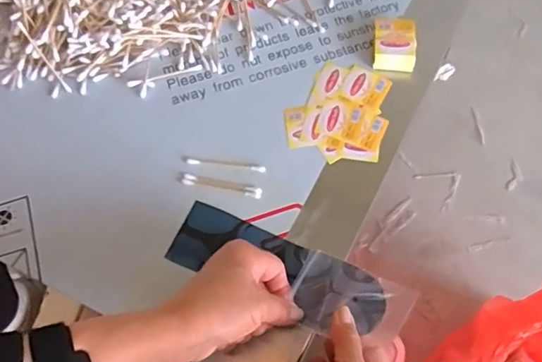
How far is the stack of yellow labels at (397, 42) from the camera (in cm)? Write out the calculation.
Opposite edges: (394, 18), (394, 72)
Actual size ≈ 5.5 cm
Size in pixels = 72 - 18 = 54 px
Focal length ≈ 500 px
Distance = focal length * actual size / size in pixels = 500 * 5.5 / 54 = 50.9 cm
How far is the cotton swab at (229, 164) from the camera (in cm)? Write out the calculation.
Opposite edges: (182, 159), (266, 169)
Actual size ≈ 7.9 cm
Size in pixels = sqrt((266 - 182)^2 + (169 - 159)^2) = 85 px
Distance = focal length * actual size / size in pixels = 500 * 7.9 / 85 = 46.5 cm
